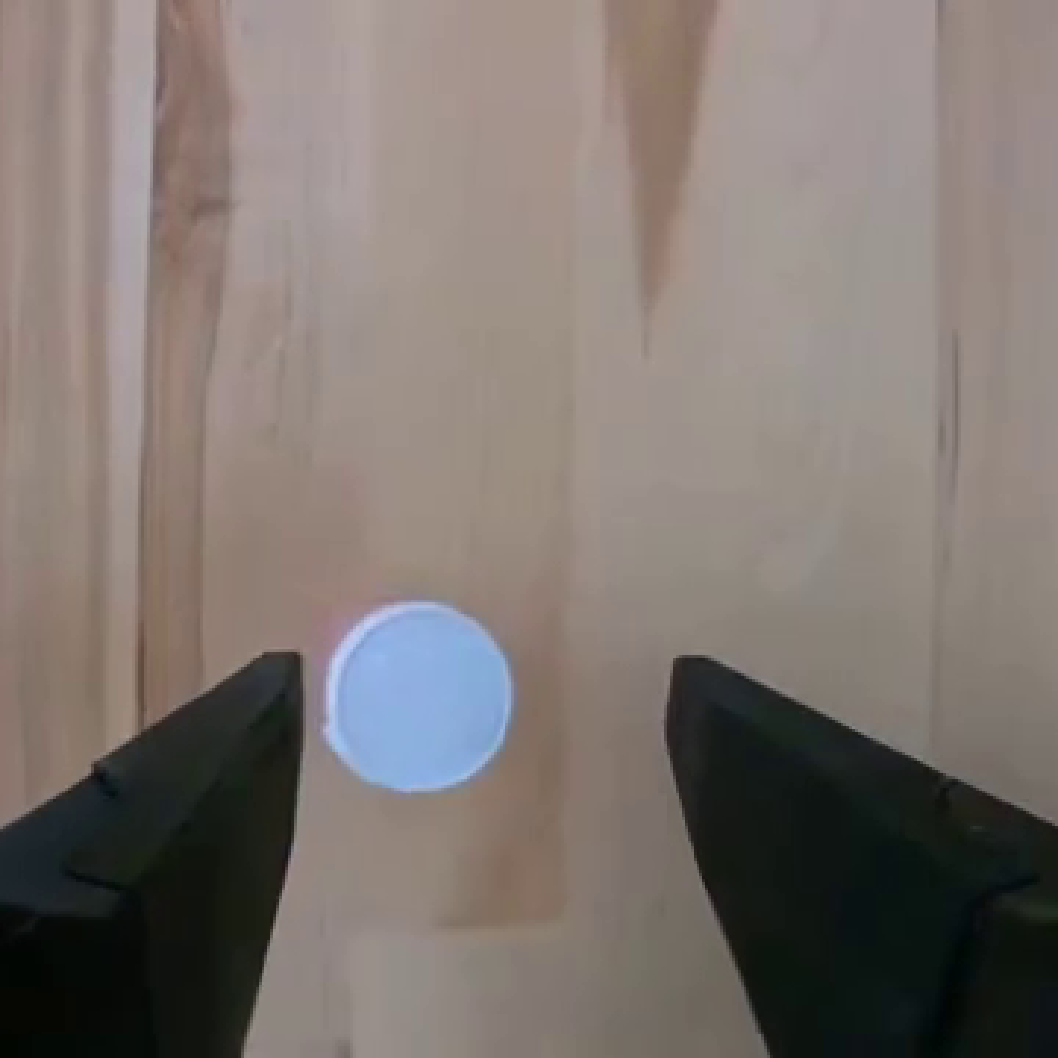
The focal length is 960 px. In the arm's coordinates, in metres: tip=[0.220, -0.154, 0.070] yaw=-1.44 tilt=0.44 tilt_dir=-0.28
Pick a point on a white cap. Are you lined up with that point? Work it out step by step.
White cap: at (421, 689)
Going straight down, the gripper lands at: (454, 680)
Error right in the image ≈ -0.005 m
Error up in the image ≈ 0.000 m
Image right, in the arm's axes = (cos(yaw), sin(yaw)) = (cos(-1.44), sin(-1.44)) = (0.130, -0.991)
Image up, in the arm's axes = (-sin(yaw), cos(yaw)) = (0.991, 0.130)
Move = error right * image right + error up * image up = -0.005 * (0.130, -0.991) + 0.000 * (0.991, 0.130) = (-0.001, 0.005) m
Target = tip + move = (0.220, -0.154) + (-0.001, 0.005) = (0.219, -0.149) m
Length of the move = sqrt((-0.001)^2 + 0.005^2) = 0.005 m
Lined up (within 0.02 m)? 0.005 < 0.02, so yes
